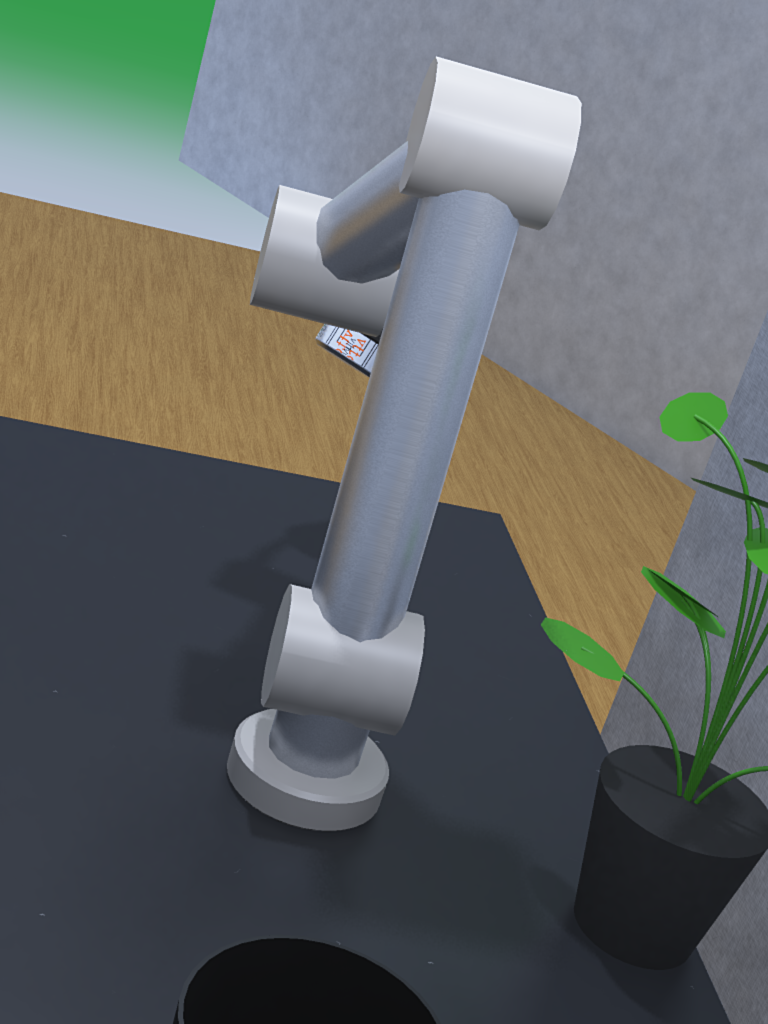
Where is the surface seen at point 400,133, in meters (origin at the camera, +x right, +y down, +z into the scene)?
(0.052, -1.192, 5.263)

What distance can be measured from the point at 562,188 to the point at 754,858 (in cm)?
52.1

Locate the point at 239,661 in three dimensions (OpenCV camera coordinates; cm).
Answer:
(-13.4, 13.9, 155.5)

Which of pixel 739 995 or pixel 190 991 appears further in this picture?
pixel 739 995

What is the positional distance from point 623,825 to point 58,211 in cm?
425.4

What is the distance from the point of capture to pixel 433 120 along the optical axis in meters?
1.187

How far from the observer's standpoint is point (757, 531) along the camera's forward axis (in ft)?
4.093

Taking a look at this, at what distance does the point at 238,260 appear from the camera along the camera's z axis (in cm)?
524.2

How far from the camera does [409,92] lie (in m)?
5.219

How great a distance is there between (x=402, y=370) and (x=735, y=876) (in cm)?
45.8

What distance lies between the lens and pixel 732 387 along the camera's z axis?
4415mm

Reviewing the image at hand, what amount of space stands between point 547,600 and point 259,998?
2603 millimetres

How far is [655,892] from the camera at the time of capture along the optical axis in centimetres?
126.6

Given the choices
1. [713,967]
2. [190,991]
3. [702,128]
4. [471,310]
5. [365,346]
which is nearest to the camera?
[190,991]

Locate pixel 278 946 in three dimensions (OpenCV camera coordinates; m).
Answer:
(-0.068, 0.280, 1.075)

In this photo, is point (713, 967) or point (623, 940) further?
point (713, 967)

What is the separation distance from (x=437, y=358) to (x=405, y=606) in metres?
0.208

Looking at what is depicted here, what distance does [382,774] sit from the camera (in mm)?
1387

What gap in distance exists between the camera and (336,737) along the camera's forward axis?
1.342 metres

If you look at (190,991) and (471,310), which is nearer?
(190,991)

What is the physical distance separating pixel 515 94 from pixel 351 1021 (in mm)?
655

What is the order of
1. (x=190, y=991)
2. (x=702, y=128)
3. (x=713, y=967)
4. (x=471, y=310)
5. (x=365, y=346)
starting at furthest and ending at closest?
(x=702, y=128)
(x=713, y=967)
(x=365, y=346)
(x=471, y=310)
(x=190, y=991)

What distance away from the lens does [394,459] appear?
1270 millimetres
